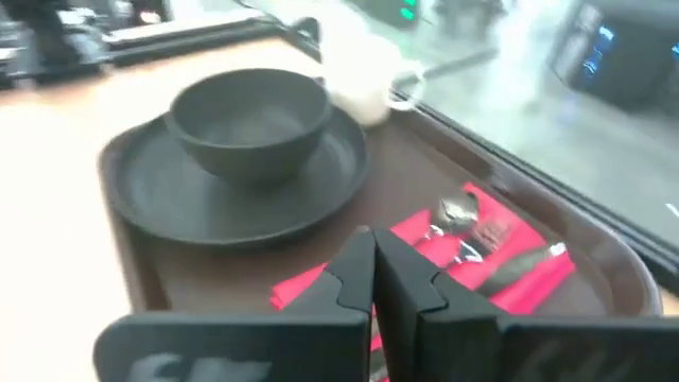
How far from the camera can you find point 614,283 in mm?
262

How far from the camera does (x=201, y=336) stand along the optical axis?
0.108 feet

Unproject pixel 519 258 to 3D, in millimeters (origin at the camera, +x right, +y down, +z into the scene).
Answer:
(149, 55, 284)

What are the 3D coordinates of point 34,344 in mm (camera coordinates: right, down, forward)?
(-210, 105, 235)

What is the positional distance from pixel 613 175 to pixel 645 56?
3.997 feet

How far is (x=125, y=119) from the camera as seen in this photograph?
458mm

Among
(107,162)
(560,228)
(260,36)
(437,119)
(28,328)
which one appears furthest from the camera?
(260,36)

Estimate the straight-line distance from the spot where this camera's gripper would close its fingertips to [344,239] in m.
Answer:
0.204

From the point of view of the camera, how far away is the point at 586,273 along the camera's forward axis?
27.6 cm

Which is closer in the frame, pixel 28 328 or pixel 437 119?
pixel 28 328

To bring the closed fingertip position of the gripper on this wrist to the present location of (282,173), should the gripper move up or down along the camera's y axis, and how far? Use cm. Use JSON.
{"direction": "up", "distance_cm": 3.5}

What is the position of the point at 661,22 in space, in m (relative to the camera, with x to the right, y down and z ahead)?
(2.203, -1.156, 2.348)

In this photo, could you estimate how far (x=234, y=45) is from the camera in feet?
2.168

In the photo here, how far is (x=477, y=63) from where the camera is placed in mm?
3023

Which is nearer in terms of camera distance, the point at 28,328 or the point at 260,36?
the point at 28,328

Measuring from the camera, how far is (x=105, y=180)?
321 mm

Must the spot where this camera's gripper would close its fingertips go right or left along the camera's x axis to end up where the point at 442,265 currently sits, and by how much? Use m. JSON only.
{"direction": "right", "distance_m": 0.073}

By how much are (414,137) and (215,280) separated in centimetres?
29.0

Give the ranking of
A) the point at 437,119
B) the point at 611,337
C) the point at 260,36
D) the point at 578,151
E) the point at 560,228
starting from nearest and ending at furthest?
the point at 611,337
the point at 560,228
the point at 437,119
the point at 260,36
the point at 578,151

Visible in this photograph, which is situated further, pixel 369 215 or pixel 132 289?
pixel 369 215

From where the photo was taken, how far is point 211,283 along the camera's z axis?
27.2cm

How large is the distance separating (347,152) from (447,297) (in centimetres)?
32.2

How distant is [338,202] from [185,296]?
14.4 cm

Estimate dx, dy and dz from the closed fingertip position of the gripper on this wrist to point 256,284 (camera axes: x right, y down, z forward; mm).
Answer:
(-77, 55, 163)

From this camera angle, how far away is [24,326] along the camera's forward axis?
0.245 m

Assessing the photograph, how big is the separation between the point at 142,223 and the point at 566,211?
378 millimetres
